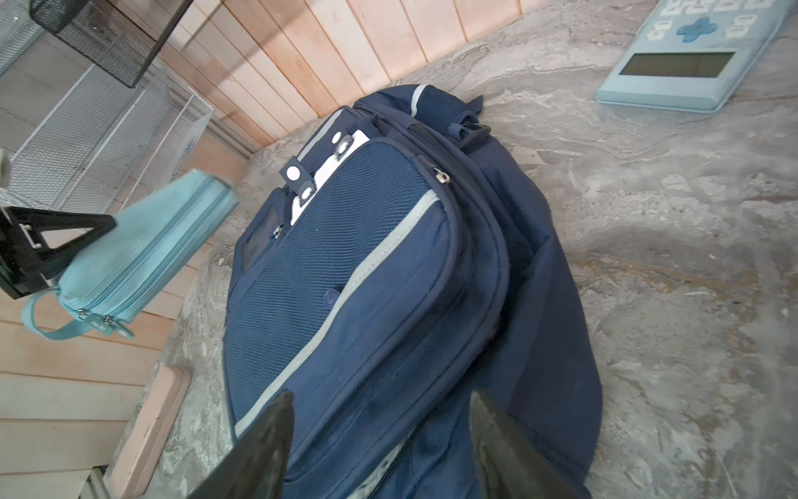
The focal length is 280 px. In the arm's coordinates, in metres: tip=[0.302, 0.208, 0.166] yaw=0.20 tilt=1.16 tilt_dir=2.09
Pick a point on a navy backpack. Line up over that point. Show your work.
Navy backpack: at (403, 297)
Spot straight below the gripper: (503, 422)
Offset right in the image ~ -0.008 m
Offset up in the image ~ 0.051 m
Image right, in the arm's axes = (cos(yaw), sin(yaw)) = (cos(0.20), sin(0.20)) = (0.980, 0.199)
Image up, in the arm's axes = (-sin(yaw), cos(yaw)) = (-0.199, 0.980)
Move = offset right * image right + offset up * image up = -0.008 * (0.980, 0.199) + 0.051 * (-0.199, 0.980) = (-0.018, 0.048) m
Target = tip + move = (0.302, 0.208) + (-0.018, 0.048) = (0.284, 0.256) m
Distance to move = sqrt((-0.018)**2 + 0.048**2) = 0.051 m
Lined up before moving (within 0.02 m)? 0.051 >= 0.02, so no
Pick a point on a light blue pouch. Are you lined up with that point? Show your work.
Light blue pouch: at (117, 274)
Spot straight below the gripper: (503, 422)
Offset right in the image ~ -0.355 m
Offset up in the image ~ 0.146 m
Image right, in the arm's axes = (cos(yaw), sin(yaw)) = (cos(0.20), sin(0.20)) = (0.980, 0.199)
Image up, in the arm's axes = (-sin(yaw), cos(yaw)) = (-0.199, 0.980)
Move = offset right * image right + offset up * image up = -0.355 * (0.980, 0.199) + 0.146 * (-0.199, 0.980) = (-0.377, 0.072) m
Target = tip + move = (0.302, 0.208) + (-0.377, 0.072) = (-0.075, 0.280) m
Distance to move = sqrt((-0.377)**2 + 0.072**2) = 0.384 m
Lined up (within 0.02 m)? 0.384 >= 0.02, so no
